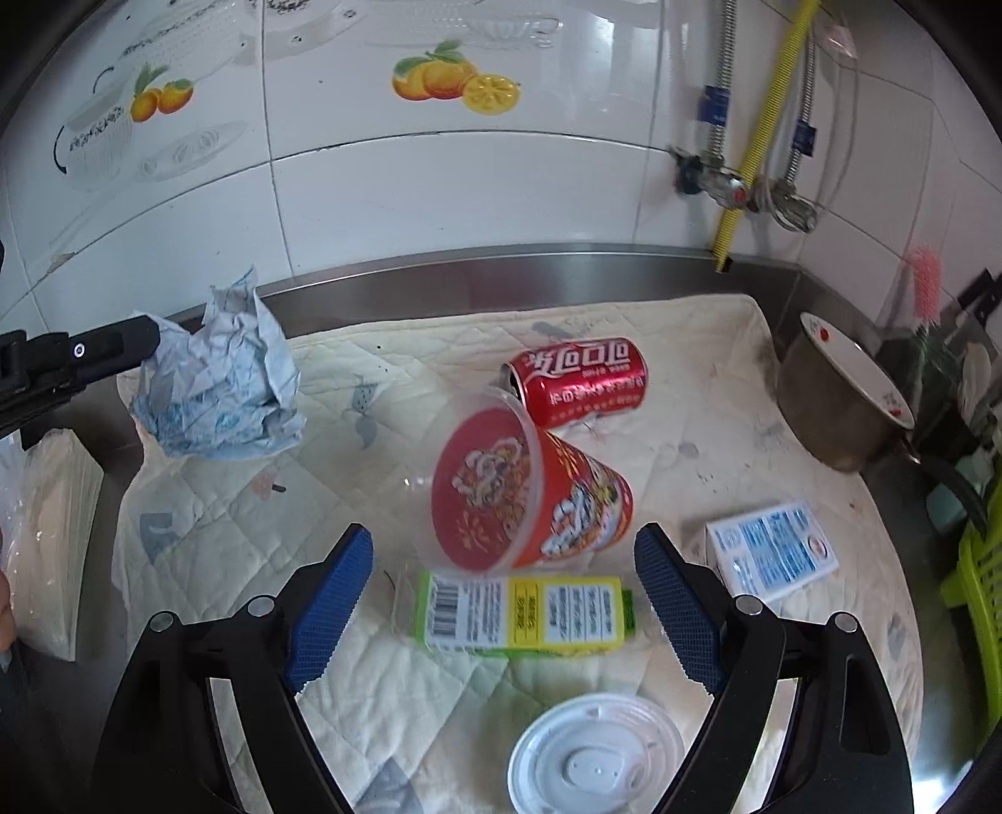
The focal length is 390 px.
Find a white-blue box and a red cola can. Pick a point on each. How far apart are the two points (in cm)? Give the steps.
White-blue box: pixel (774, 551), depth: about 19.5 cm
Red cola can: pixel (580, 379), depth: about 27.9 cm
Difference in the image plane: about 16.7 cm
Depth difference = 27.9 - 19.5 = 8.4 cm
Straight-line distance = sqrt(difference in the image plane^2 + depth difference^2) = sqrt(16.7^2 + 8.4^2) = 18.7 cm
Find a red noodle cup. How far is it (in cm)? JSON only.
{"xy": [533, 495], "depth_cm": 15.2}
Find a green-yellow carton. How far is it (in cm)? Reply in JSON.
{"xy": [523, 614], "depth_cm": 16.5}
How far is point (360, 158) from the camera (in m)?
0.231
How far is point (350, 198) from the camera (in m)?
0.253
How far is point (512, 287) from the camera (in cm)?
32.8
